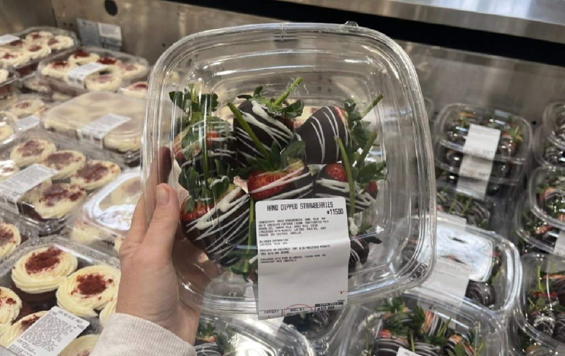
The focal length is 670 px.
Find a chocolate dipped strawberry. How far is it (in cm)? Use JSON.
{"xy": [265, 123], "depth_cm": 50.2}
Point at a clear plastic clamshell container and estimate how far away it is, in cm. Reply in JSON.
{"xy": [304, 158], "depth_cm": 50.7}
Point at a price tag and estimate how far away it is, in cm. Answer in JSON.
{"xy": [302, 256], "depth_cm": 48.3}
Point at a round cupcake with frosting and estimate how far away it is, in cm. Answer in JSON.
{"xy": [42, 273], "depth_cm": 73.9}
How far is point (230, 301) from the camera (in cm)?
52.2
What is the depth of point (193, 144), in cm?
51.6
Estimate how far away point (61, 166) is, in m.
0.896
